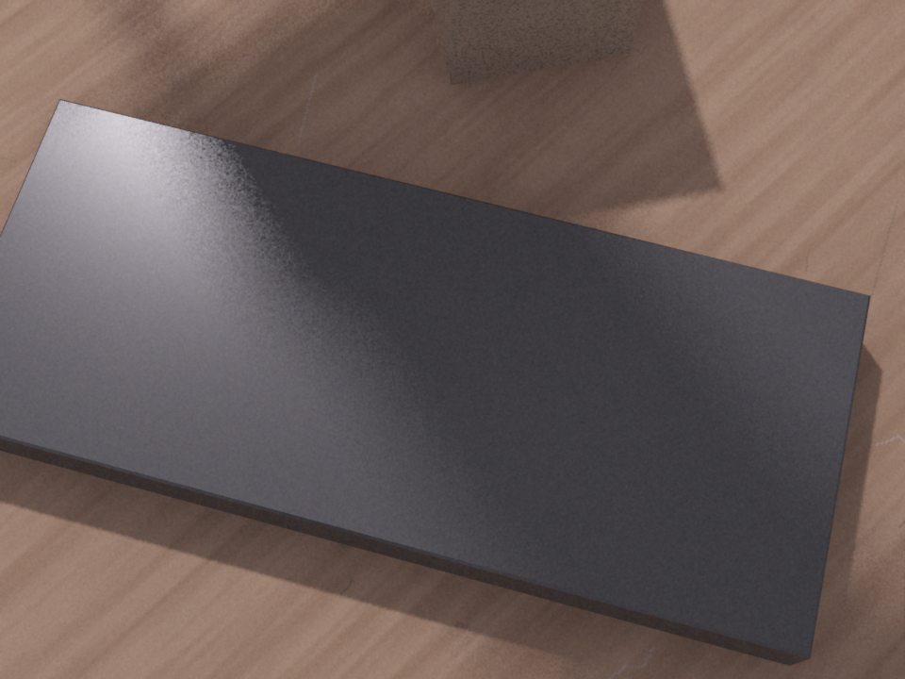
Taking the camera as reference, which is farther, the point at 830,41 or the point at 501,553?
the point at 830,41

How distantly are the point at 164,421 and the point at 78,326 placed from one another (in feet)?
0.128

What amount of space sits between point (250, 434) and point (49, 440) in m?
0.056

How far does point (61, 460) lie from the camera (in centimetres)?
34.8

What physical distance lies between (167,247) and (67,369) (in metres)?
0.046

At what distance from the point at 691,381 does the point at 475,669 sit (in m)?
0.101

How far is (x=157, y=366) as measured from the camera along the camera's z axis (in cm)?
34.7

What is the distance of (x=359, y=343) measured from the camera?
0.349m

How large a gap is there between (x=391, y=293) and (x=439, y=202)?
3.3cm

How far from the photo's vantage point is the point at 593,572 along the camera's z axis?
0.327 meters

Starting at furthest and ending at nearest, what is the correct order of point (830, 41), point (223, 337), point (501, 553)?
point (830, 41), point (223, 337), point (501, 553)

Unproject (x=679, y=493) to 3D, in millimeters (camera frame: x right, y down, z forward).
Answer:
(62, 42, 334)

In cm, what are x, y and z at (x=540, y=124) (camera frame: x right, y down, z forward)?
(2.9, -7.0, 39.9)

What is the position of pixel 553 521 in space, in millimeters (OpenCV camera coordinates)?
(28, 49, 332)

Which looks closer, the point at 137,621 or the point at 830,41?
the point at 137,621

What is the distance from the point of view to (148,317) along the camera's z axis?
13.87 inches

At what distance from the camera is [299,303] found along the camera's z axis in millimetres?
354

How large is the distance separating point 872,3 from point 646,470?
19.2 cm

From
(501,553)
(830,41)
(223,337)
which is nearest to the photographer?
(501,553)

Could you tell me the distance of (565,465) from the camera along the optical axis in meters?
0.337

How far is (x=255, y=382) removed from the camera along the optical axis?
13.60 inches

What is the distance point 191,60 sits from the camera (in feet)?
1.338
